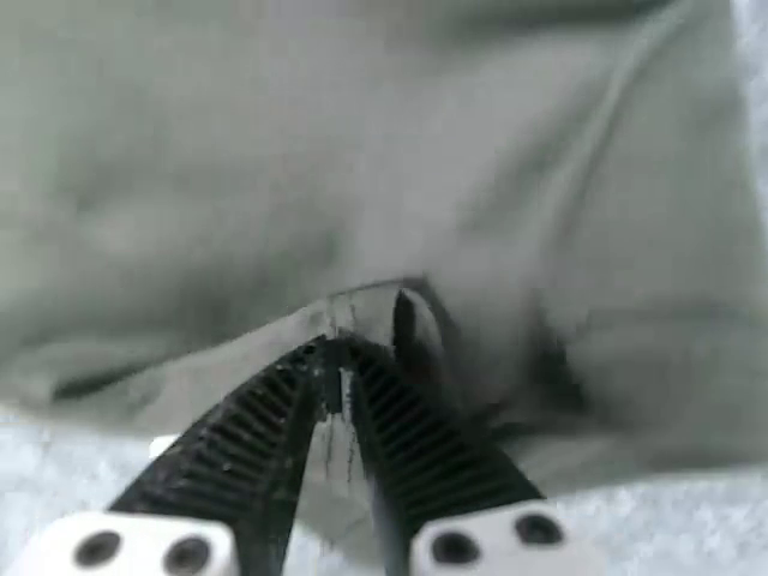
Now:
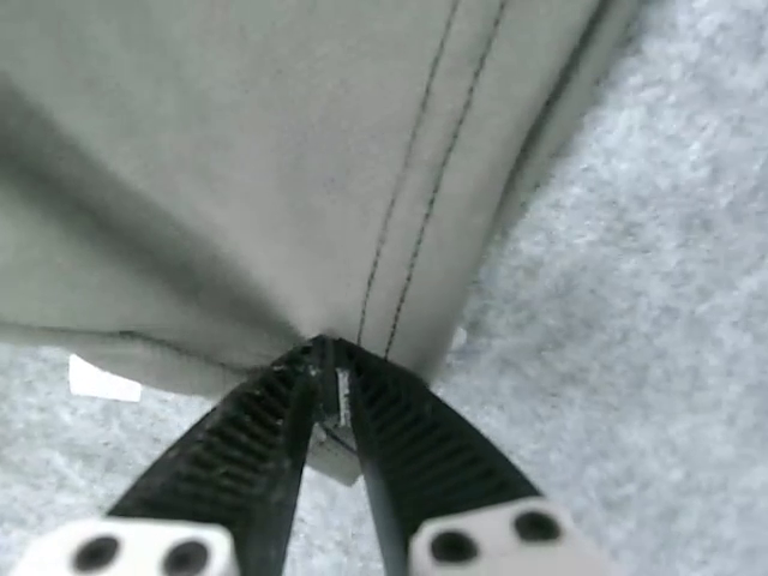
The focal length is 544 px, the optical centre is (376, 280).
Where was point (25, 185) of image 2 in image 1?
[213, 321]
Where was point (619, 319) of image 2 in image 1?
hidden
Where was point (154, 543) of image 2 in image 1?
on the gripper
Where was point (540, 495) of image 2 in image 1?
on the gripper
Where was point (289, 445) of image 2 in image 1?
on the gripper
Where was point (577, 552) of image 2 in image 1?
on the gripper
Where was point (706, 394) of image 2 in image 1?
out of view
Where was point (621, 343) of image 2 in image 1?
hidden
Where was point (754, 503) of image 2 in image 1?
out of view
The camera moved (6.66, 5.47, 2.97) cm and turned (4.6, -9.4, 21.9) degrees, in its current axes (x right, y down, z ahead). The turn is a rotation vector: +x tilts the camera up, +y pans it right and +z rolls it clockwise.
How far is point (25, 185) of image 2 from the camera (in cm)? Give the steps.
Match in image 1: (213, 321)
Lens distortion: small
With the camera's turn undone = (213, 321) rotated by (-4.6, 9.4, -21.9) degrees = (337, 403)
Parallax in x = 337 − 25 = 312 px
Pixels from centre = 337 − 376 = -39 px
Depth = (focal length × move right − pixels from centre × move ahead) ÷ parallax = (544 × 6.66 − (-39) × 2.97) ÷ 312 = (3623.04 − (-115.83)) ÷ 312 = 3738.87 ÷ 312 = 12.0 cm
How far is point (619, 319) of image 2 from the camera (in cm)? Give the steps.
Match in image 1: hidden, so can't triangulate
Estimated depth ≈ 13.4 cm
